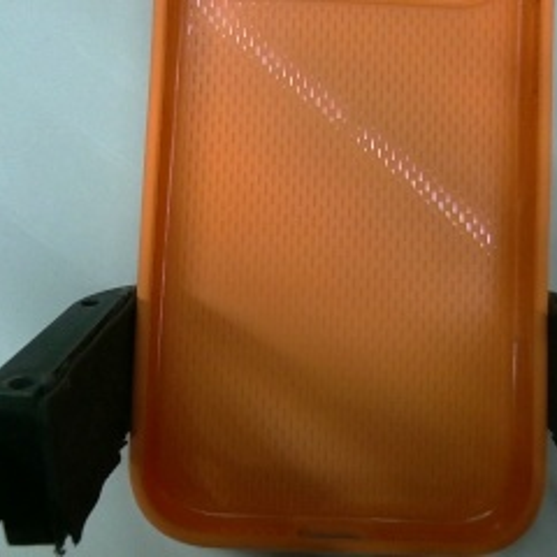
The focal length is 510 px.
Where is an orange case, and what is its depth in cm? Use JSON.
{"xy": [337, 435], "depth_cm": 8.6}
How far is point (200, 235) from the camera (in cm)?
8.8
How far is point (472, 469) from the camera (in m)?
0.09
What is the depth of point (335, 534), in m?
0.08
